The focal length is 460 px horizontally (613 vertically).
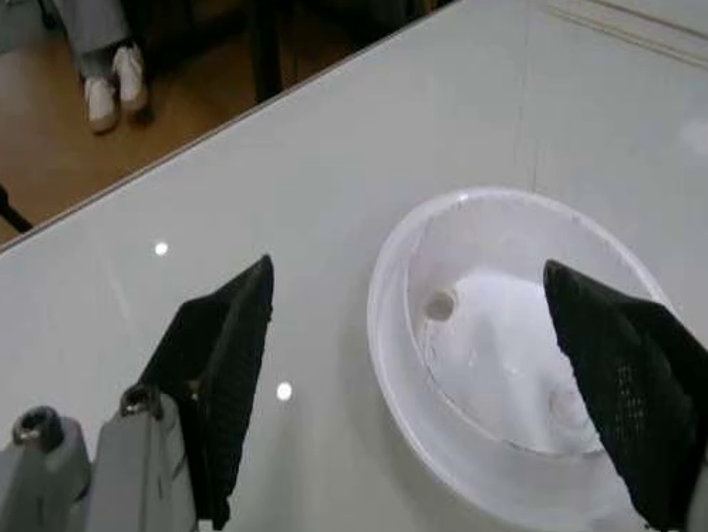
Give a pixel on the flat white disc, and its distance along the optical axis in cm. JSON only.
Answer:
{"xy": [513, 359], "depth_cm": 14.4}

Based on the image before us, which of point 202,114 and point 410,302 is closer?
point 410,302

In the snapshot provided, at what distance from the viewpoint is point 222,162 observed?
209mm

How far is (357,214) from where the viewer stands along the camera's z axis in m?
0.19

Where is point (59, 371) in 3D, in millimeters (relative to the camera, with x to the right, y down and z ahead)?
(-95, 26, 148)

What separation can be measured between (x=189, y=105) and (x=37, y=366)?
1.69 meters

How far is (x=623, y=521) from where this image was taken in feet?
0.38

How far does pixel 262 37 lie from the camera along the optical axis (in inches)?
41.51

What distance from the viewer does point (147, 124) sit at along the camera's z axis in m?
1.63

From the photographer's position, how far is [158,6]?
197.4 centimetres

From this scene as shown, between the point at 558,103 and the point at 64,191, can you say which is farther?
the point at 64,191

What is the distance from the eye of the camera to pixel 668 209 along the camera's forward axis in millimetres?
186

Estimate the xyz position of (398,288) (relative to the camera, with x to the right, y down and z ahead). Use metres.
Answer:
(0.014, 0.005, 0.137)

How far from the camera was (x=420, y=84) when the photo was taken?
244 mm

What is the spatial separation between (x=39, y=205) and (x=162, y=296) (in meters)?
1.53

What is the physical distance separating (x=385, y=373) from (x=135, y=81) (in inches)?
67.69

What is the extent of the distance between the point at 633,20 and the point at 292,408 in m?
0.28

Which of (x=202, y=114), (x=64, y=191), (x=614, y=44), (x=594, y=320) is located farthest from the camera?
(x=202, y=114)
